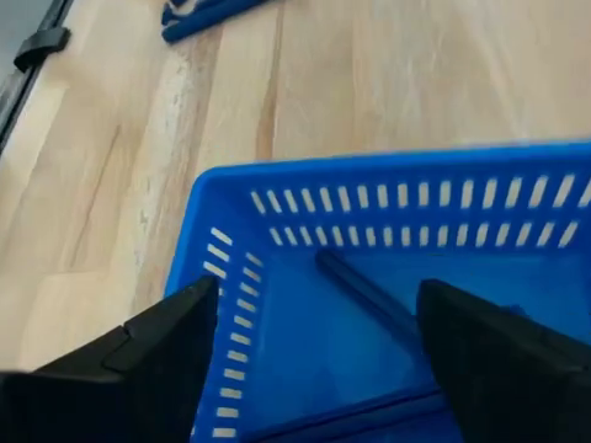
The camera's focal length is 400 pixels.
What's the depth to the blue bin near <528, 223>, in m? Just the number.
0.141
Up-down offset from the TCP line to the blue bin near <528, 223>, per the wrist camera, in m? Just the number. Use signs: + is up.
0.006
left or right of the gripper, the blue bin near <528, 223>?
right
